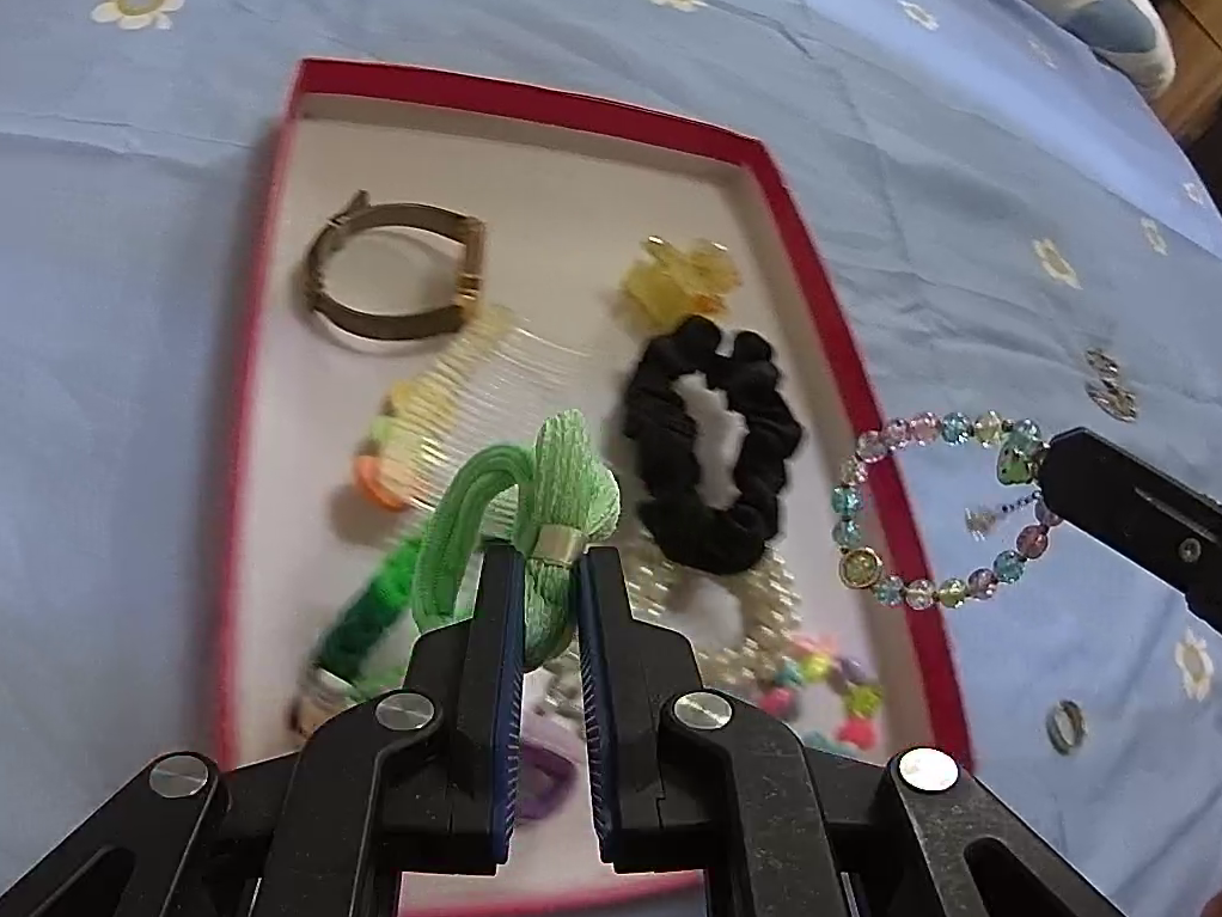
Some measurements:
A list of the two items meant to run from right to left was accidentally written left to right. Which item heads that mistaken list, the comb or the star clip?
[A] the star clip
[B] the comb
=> B
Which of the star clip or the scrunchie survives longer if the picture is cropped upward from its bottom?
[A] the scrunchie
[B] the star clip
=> B
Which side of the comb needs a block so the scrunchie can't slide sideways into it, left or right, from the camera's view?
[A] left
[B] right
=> B
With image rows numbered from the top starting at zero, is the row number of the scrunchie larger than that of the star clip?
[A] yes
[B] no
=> A
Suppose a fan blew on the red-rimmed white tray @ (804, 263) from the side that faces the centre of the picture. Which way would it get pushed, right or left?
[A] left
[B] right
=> B
